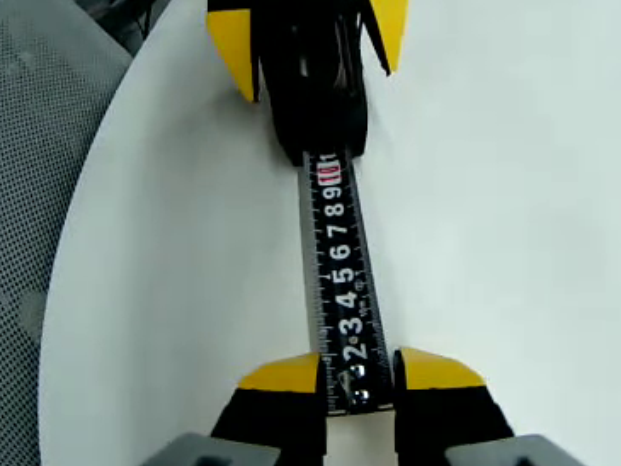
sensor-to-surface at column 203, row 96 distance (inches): 9
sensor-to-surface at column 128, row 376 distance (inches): 6
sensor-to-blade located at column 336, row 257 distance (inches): 5
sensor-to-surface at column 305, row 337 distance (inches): 6
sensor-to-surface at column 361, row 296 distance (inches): 5
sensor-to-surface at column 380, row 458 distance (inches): 5
